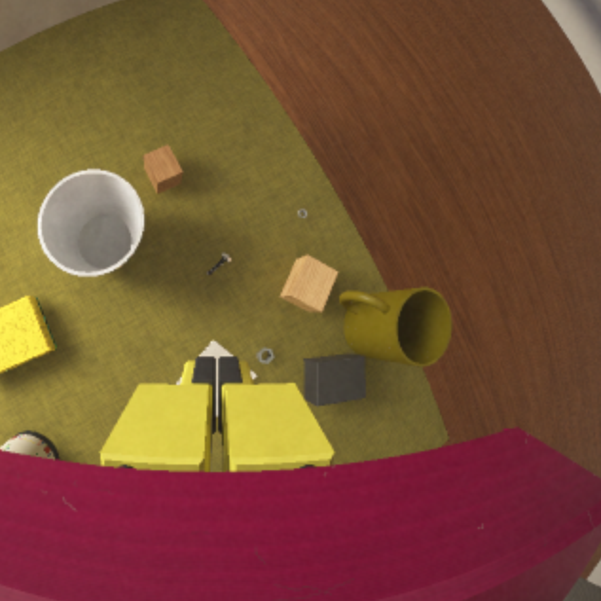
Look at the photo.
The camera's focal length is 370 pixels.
Prompt: Is the separation between the cup near (90, 222) and the camera under 200 millimeters? Return a boolean.
Response: false

Prompt: which is nearer, the mug near (414, 328) or the sponge near (8, 338)
Response: the sponge

Prompt: From the camera, how far is the block near (309, 285) in mm?
Response: 387 millimeters

Prompt: Next, the distance between the cup near (90, 222) and the block near (309, 285). Use mm.
Response: 241 millimeters

Prompt: Any idea how far the spot at pixel (126, 393) is from the box near (334, 378) in mm?
Response: 221 millimeters

